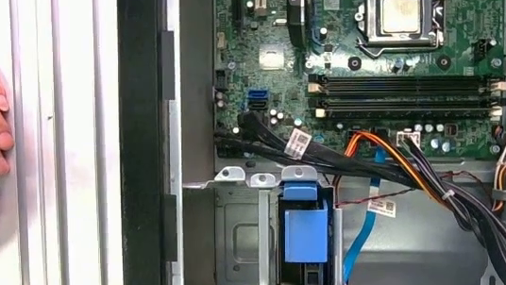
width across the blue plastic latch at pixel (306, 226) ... 2.2 cm.
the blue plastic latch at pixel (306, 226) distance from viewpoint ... 18.5 cm.
